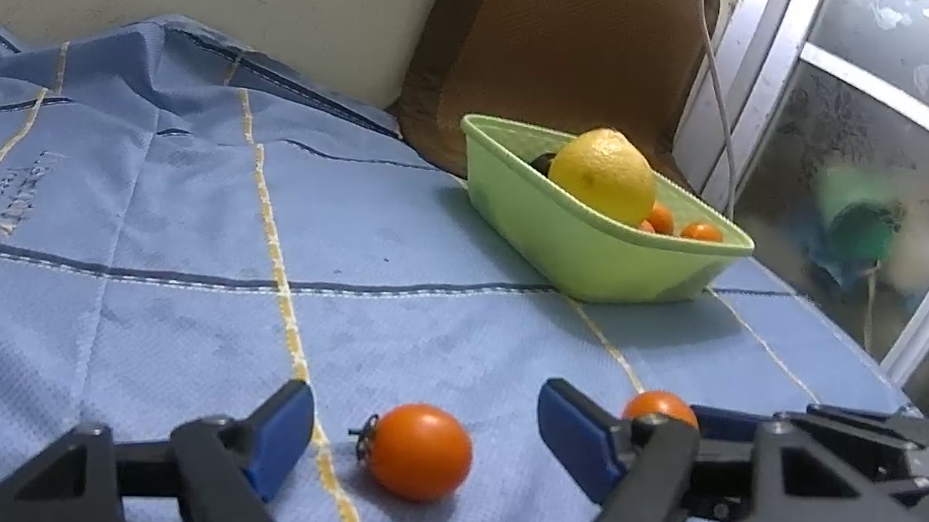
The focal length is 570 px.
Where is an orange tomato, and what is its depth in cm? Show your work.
Location: (418, 453)
Edge pixels: (376, 480), (458, 422)
Size in pixels = √((458 - 376)² + (480 - 422)²) = 100 px
Real size ≈ 2.9 cm
Depth = focal length · real size / size in pixels = 570 · 2.9 / 100 = 16.5 cm
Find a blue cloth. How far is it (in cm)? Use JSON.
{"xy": [90, 197], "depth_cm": 23.7}
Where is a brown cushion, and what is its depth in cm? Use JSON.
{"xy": [563, 20], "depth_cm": 51.7}
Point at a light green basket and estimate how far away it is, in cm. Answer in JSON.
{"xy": [597, 259], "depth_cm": 29.1}
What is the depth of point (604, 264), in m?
0.291
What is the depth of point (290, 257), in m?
0.255
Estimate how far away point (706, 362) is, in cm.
30.0
